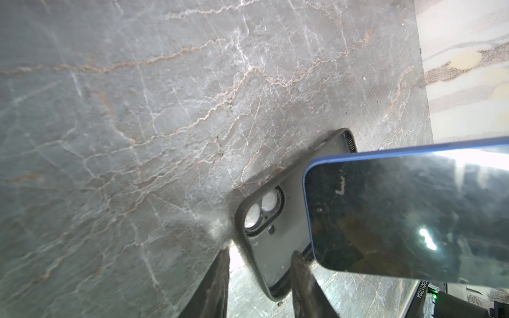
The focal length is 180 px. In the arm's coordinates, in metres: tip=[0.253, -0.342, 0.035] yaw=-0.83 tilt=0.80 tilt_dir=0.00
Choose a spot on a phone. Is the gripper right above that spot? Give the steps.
Phone: at (409, 210)
Where the gripper would land: (235, 244)
Gap right in the image ≈ 0.052 m
Gap up in the image ≈ 0.026 m
Image right, in the arm's axes = (cos(yaw), sin(yaw)) = (cos(-0.83), sin(-0.83)) = (0.675, -0.738)
Image up, in the arm's axes = (-sin(yaw), cos(yaw)) = (0.738, 0.675)
Move = gap right × image right + gap up × image up = 0.052 × (0.675, -0.738) + 0.026 × (0.738, 0.675) = (0.054, -0.021) m
Goal = tip + move = (0.253, -0.342) + (0.054, -0.021) = (0.307, -0.363) m
Distance to move = √(0.054² + (-0.021)²) = 0.058 m
Lined up (within 0.02 m)? 0.058 ≥ 0.02, so no
